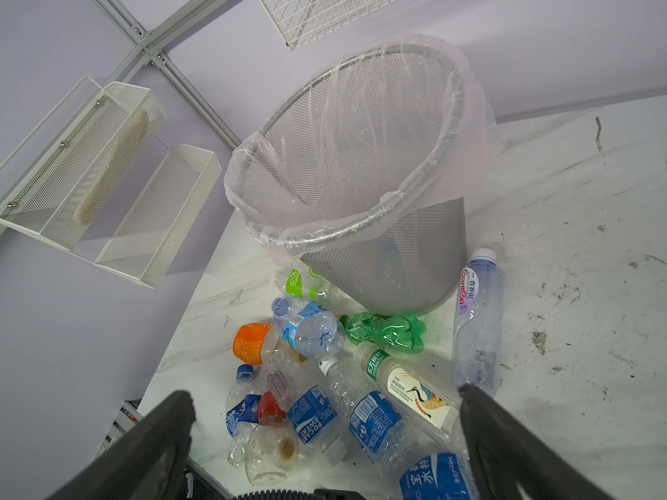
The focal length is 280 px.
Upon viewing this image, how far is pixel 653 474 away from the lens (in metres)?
0.287

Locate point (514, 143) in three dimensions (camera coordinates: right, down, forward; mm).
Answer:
(325, -180, 516)

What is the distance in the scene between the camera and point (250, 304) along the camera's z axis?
0.639 m

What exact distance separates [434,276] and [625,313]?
0.700 feet

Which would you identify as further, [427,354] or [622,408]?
[427,354]

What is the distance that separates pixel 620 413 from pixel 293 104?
51.3 centimetres

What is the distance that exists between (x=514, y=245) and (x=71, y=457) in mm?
963

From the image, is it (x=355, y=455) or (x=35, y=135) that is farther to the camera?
(x=35, y=135)

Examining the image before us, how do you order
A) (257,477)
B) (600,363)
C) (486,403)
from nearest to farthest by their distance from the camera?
(486,403), (600,363), (257,477)

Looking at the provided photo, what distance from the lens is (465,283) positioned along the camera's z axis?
39.7 centimetres

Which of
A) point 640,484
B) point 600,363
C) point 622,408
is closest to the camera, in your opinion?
point 640,484

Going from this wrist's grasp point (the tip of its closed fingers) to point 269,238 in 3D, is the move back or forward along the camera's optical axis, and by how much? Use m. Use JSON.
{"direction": "forward", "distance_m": 0.171}

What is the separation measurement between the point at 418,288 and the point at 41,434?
79.0 centimetres

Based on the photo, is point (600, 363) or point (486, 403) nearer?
point (486, 403)

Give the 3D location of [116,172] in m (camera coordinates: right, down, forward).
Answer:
(-0.419, -0.140, 0.519)

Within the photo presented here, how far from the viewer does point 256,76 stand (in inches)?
26.17

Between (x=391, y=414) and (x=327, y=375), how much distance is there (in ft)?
0.362

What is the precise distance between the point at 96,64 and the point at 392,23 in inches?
25.08

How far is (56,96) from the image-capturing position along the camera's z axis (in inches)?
21.20

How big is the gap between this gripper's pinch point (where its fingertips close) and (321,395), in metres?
0.359

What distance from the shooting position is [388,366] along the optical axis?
1.276 ft

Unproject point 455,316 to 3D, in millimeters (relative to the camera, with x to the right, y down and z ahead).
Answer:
(167, 86, 399)

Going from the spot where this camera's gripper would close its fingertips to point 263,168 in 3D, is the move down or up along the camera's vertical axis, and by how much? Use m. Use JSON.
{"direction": "up", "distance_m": 0.150}

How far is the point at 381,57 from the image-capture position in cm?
34.6

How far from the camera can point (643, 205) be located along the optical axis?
387 millimetres

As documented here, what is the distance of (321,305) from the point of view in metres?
0.499

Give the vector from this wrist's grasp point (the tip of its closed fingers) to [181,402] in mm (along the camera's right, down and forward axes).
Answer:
(-44, -2, -7)
